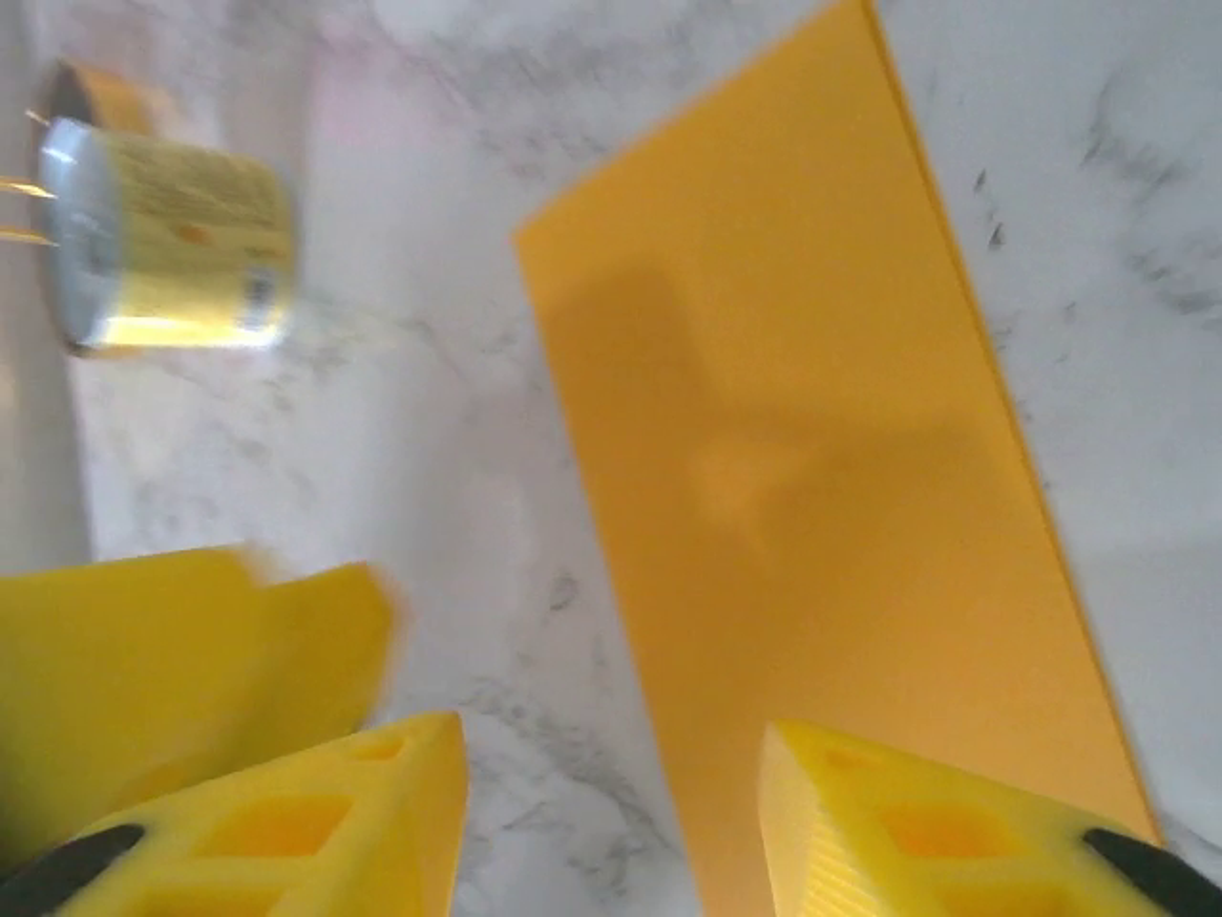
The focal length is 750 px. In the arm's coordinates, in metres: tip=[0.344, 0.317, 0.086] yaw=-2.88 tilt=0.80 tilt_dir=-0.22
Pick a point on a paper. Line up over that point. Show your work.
Paper: pixel (823, 497)
Where the gripper would land: (868, 626)
Gap right in the picture: about -0.009 m
Gap up in the picture: about 0.024 m
Picture right, in the arm's axes = (cos(yaw), sin(yaw)) = (cos(-2.88), sin(-2.88)) = (-0.966, -0.259)
Picture up, in the arm's axes = (-sin(yaw), cos(yaw)) = (0.259, -0.966)
Move = gap right * picture right + gap up * picture up = -0.009 * (-0.966, -0.259) + 0.024 * (0.259, -0.966) = (0.015, -0.021) m
New position = tip + move = (0.344, 0.317) + (0.015, -0.021) = (0.359, 0.296) m
Length of the move = sqrt(0.015^2 + (-0.021)^2) = 0.026 m
Lined up already (within 0.02 m)? 0.026 >= 0.02, so no
